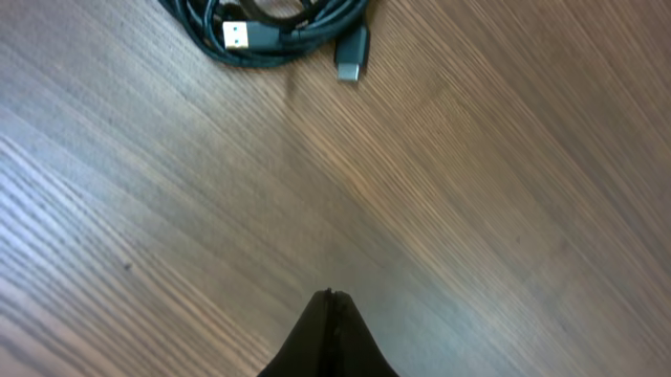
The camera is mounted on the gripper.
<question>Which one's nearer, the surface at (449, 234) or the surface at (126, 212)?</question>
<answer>surface at (126, 212)</answer>
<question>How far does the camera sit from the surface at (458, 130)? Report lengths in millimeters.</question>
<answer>245</answer>
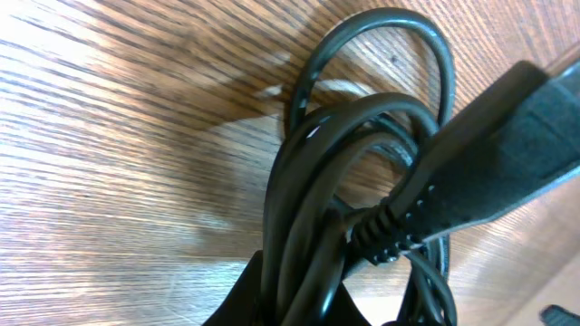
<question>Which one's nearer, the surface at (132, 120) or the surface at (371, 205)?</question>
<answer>surface at (132, 120)</answer>
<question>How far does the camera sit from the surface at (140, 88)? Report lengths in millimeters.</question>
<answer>75</answer>
